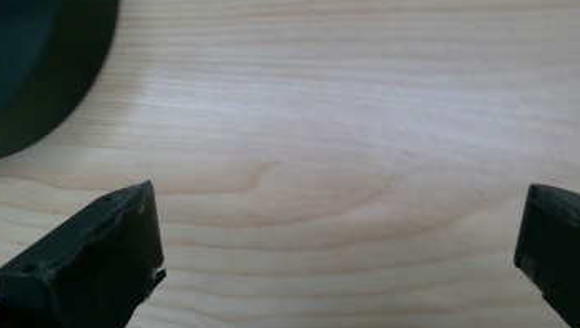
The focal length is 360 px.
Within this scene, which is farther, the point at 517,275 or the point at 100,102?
the point at 100,102

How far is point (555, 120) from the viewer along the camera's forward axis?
131 mm

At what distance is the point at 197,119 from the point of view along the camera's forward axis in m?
0.157

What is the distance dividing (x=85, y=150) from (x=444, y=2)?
0.164 m

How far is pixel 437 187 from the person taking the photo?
0.449ft

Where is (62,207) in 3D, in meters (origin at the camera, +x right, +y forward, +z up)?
(-0.101, 0.165, -0.019)

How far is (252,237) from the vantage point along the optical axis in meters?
0.148

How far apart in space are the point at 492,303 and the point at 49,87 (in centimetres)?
19.1

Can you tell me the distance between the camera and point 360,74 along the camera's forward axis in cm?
14.6

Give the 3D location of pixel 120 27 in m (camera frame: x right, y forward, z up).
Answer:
(-0.075, 0.167, 0.061)

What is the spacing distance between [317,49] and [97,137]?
0.104 meters

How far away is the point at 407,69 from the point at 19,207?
180 millimetres

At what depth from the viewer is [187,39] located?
161 millimetres

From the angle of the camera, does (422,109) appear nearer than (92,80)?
Yes

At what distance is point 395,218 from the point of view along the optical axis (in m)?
0.139

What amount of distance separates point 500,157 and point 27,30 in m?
0.211

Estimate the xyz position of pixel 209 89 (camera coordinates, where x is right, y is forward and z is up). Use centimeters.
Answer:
(-3.4, 15.7, 3.2)

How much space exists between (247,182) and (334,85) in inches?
2.09

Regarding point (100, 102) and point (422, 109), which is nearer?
point (422, 109)

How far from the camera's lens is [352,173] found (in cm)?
14.3

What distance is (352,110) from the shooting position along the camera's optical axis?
145 mm
